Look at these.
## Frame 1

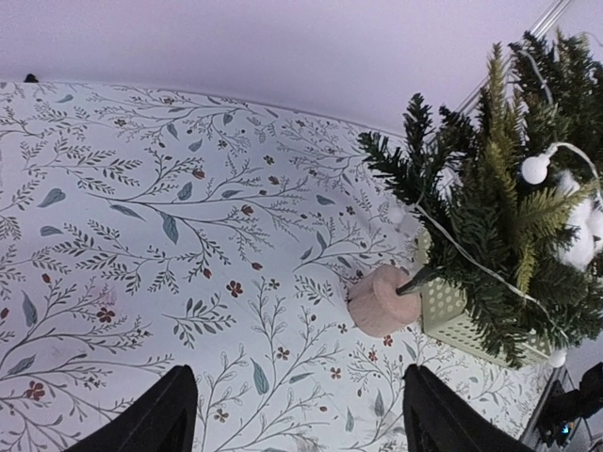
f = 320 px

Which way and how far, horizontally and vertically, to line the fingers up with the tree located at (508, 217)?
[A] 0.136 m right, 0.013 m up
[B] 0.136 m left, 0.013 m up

[A]

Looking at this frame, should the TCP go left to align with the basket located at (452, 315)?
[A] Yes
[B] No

[B]

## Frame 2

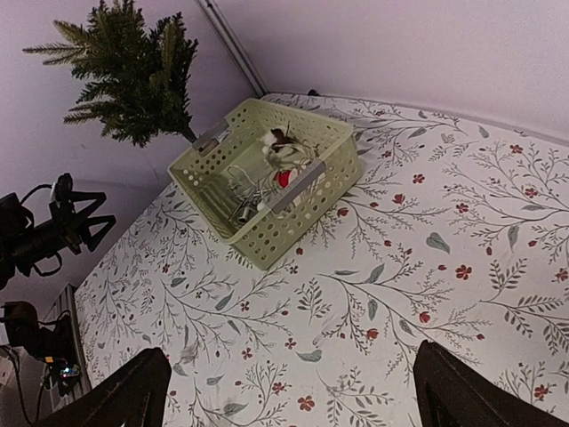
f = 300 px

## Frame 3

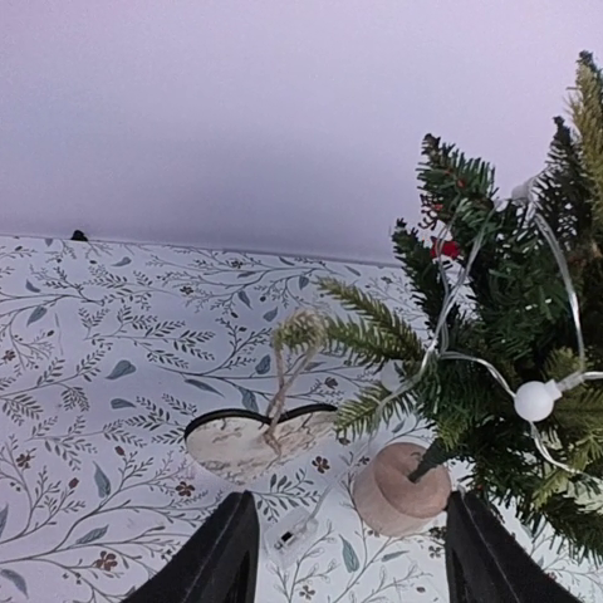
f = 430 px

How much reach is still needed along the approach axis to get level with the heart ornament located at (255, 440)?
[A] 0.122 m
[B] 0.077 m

[B]

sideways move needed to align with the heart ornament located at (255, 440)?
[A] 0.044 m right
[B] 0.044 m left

[B]

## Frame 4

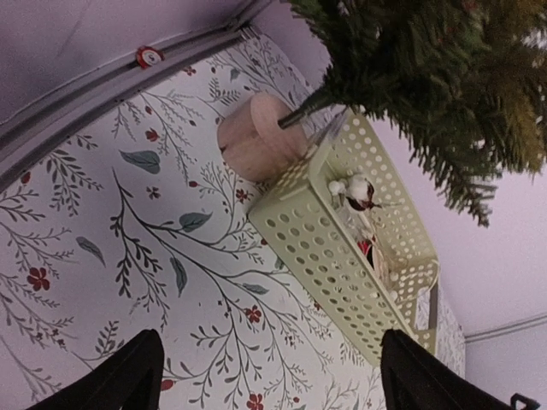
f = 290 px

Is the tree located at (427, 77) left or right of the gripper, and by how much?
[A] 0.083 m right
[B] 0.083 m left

[A]

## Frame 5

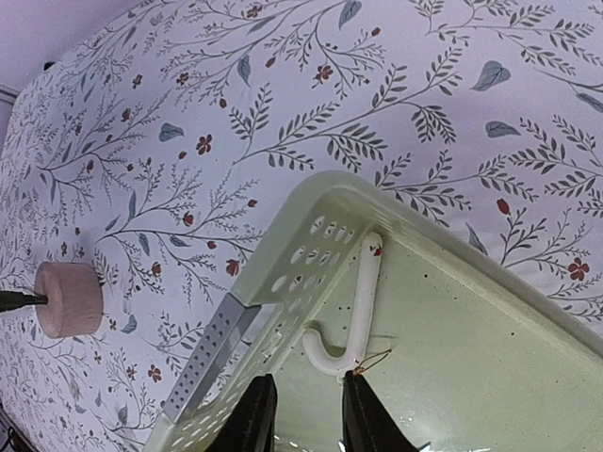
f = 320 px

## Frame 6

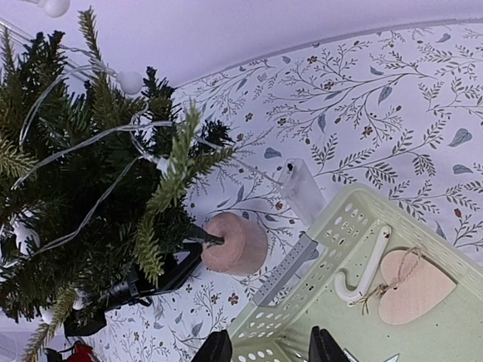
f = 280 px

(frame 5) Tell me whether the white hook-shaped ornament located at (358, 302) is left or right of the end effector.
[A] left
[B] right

[B]

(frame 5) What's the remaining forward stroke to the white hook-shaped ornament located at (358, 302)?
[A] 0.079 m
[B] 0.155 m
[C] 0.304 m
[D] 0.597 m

[A]

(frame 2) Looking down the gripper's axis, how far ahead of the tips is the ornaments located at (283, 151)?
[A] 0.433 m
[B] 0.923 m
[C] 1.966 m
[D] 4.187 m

[A]

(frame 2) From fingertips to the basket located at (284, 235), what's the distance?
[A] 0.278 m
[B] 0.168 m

[A]

